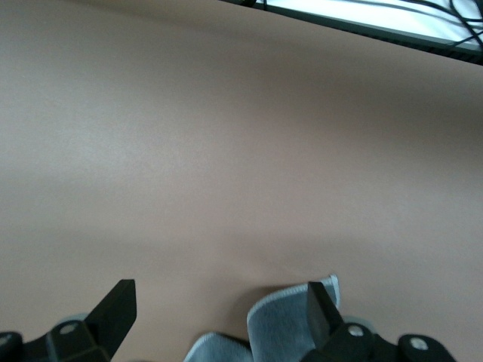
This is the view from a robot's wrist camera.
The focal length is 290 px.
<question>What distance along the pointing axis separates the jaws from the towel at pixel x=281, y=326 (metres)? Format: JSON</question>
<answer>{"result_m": 0.116}</answer>
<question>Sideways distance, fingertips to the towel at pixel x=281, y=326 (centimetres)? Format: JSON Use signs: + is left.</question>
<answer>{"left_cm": -5.0}</answer>
